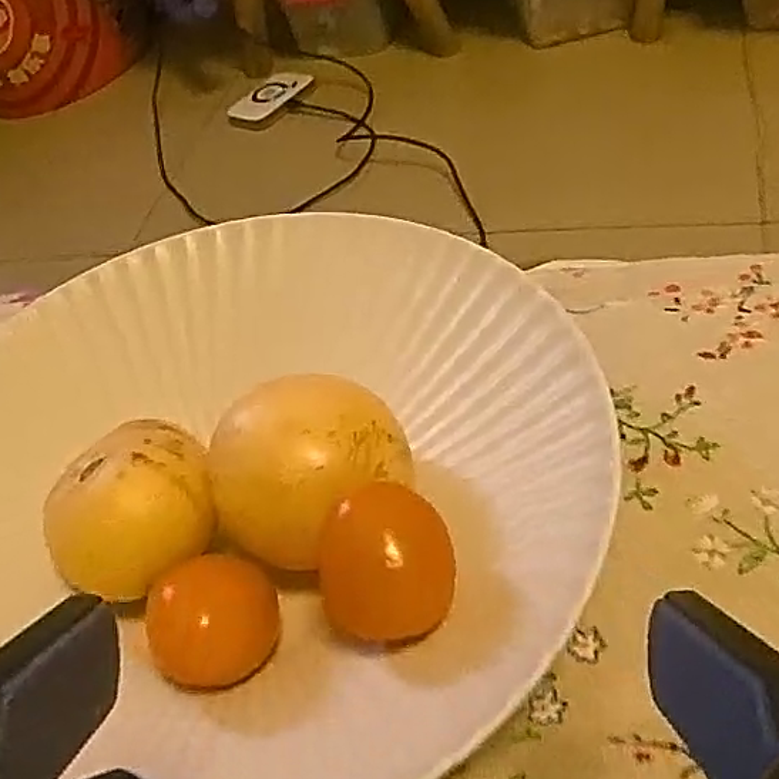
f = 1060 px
1. quick one: in the image, would the white ribbed plate at pixel <490, 378> go down or up to get to the orange tomato at pixel <388, 551>?
down
2. Suppose the fingers open to 0.5 inches. Is the orange tomato at pixel <388, 551> narrow enough to slip between them? (Y/N)
N
